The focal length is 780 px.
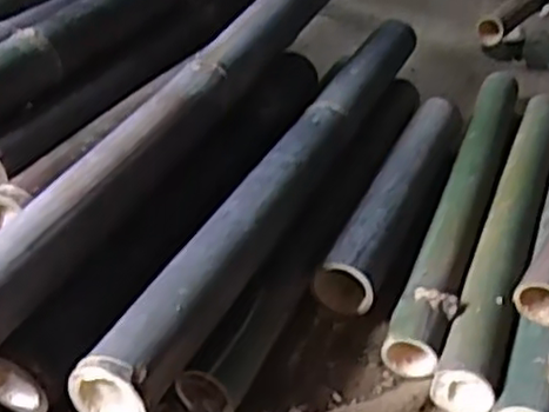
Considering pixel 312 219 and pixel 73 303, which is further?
pixel 312 219

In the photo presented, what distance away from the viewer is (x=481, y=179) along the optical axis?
1.03 metres

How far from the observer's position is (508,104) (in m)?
1.21

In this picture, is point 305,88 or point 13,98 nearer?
point 13,98

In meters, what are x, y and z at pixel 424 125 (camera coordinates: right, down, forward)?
(0.207, -0.111, 1.080)

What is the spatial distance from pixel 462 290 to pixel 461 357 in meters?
0.12

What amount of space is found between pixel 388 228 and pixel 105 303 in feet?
1.09

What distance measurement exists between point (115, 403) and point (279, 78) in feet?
1.75

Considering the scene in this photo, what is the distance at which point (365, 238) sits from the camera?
862 mm

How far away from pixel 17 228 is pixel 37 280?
1.95 inches

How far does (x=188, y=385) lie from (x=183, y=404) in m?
0.02

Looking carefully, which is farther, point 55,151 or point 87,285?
point 55,151

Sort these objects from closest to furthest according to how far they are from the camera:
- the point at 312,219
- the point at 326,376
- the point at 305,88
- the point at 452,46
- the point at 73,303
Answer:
the point at 73,303 → the point at 326,376 → the point at 312,219 → the point at 305,88 → the point at 452,46

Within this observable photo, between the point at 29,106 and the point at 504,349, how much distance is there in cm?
56.7

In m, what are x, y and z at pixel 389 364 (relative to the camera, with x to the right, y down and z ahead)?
(0.120, 0.165, 0.817)

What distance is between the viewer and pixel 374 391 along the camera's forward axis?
0.80 meters

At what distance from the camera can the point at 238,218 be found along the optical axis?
0.78 metres

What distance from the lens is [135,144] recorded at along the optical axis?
0.79 meters

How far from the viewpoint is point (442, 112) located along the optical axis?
1.11 meters

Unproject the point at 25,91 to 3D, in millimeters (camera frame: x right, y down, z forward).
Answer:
(-275, -127, 852)

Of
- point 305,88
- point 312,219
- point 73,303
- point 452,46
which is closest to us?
point 73,303

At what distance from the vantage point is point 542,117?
1167mm

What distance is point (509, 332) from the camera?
2.657 feet
